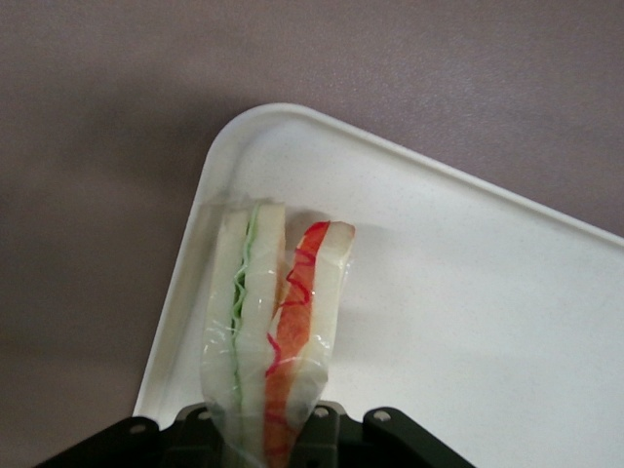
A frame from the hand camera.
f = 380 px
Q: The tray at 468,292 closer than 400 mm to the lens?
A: Yes
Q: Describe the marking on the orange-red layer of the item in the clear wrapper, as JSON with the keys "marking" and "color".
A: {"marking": "wavy line", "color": "pinkish red"}
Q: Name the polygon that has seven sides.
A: A heptagon
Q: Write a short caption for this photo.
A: Wrapped sandwich at the gripper
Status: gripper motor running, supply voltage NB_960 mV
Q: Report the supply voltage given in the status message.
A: The supply voltage is NB_960 mV.
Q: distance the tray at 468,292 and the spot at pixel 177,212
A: About 149 mm.
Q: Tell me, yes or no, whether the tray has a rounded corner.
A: Yes, the tray's visible corner is rounded.
